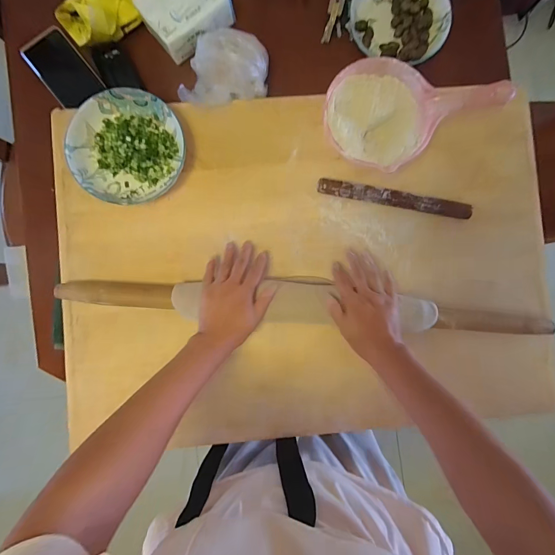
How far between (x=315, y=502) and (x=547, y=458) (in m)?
1.54

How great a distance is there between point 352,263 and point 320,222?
8.9 centimetres

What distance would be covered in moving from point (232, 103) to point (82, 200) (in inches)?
11.36

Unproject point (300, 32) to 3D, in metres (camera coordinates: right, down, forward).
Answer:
(0.043, -0.454, 0.563)

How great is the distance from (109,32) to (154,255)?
0.37m

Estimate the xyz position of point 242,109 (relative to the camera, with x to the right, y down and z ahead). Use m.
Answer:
(-0.057, -0.278, 0.517)

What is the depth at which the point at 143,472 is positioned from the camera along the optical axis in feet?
1.15

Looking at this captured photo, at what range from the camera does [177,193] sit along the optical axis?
527 millimetres

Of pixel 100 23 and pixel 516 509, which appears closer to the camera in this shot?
pixel 516 509

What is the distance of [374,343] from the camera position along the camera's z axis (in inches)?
17.49

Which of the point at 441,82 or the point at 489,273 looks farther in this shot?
the point at 441,82

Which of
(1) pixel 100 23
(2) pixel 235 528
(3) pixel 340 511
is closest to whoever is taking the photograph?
(2) pixel 235 528

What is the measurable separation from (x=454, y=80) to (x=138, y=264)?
696mm

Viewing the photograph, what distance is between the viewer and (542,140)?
0.94 metres

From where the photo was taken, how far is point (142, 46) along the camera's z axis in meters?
0.55

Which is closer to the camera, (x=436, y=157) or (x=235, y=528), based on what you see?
(x=235, y=528)

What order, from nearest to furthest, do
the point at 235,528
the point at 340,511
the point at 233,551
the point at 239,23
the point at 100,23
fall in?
the point at 233,551 < the point at 235,528 < the point at 340,511 < the point at 100,23 < the point at 239,23

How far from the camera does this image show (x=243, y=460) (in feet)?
1.88

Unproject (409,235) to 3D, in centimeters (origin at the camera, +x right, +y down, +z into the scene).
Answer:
(21.9, -7.2, 51.9)

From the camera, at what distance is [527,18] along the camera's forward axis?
43.76 inches

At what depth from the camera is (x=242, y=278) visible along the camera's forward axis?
1.578ft

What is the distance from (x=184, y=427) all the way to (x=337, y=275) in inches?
13.14

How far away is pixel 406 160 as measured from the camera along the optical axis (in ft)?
1.47
